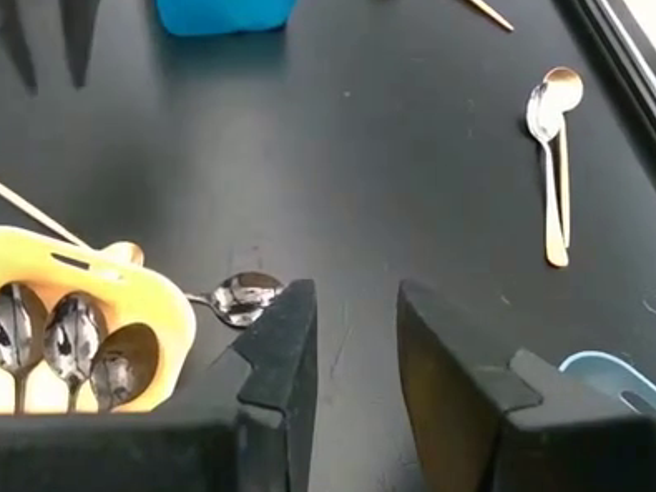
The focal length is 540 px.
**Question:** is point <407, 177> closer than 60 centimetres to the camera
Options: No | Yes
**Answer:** Yes

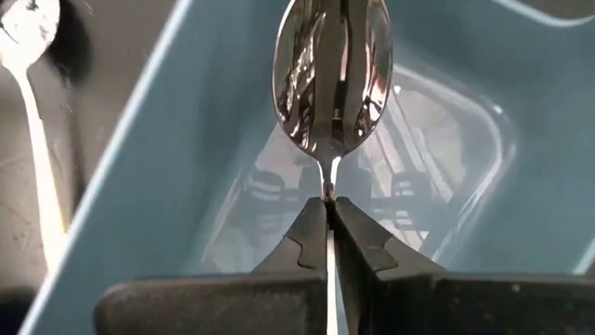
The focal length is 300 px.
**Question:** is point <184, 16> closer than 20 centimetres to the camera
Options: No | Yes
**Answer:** Yes

